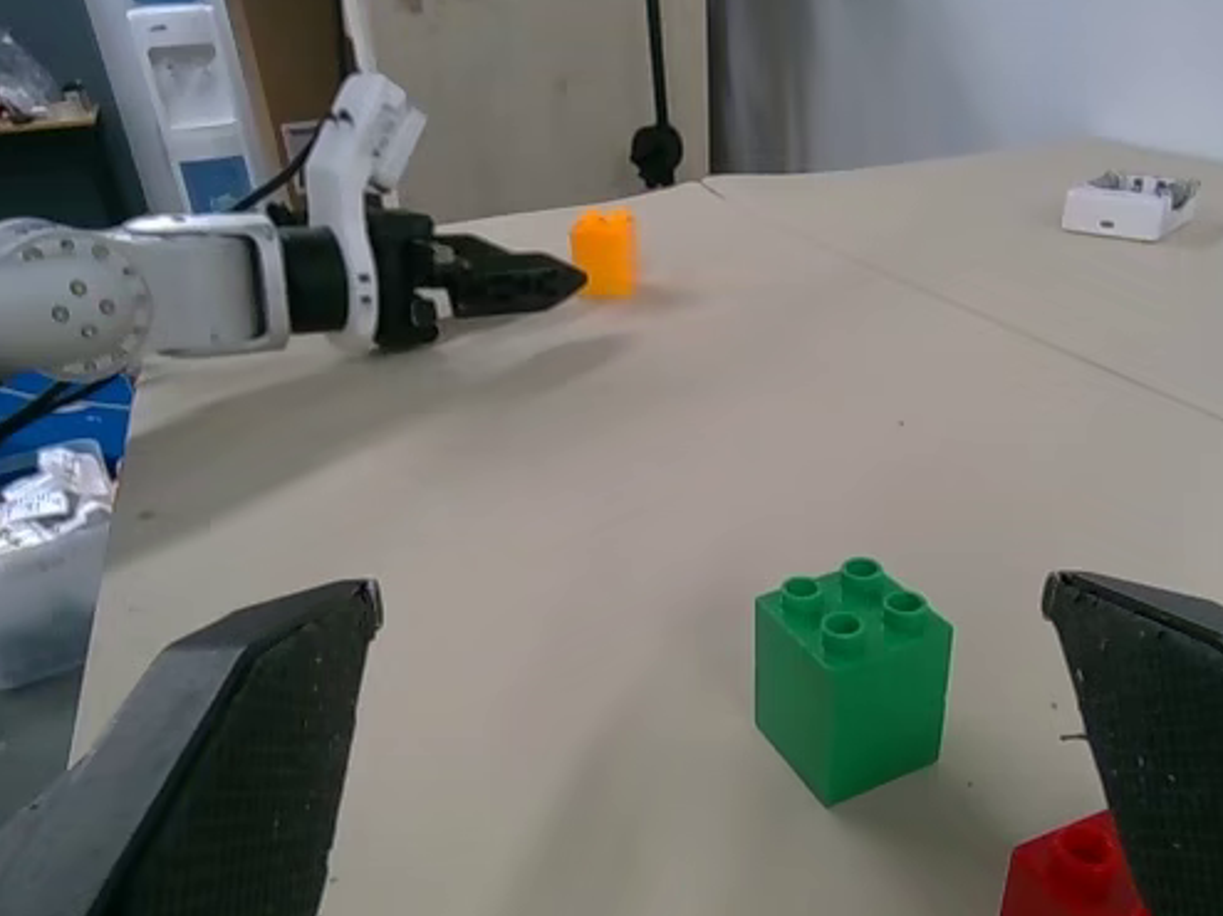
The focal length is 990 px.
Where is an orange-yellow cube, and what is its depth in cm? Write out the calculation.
Pixel: (600, 236)
Edges: (604, 214), (604, 298)
Span in pixels = 298 - 214 = 84 px
Real span ≈ 4.5 cm
Depth = focal length · real span / span in pixels = 990 · 4.5 / 84 = 53.0 cm
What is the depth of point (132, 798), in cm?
6.1
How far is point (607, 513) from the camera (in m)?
0.334
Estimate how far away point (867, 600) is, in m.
0.220
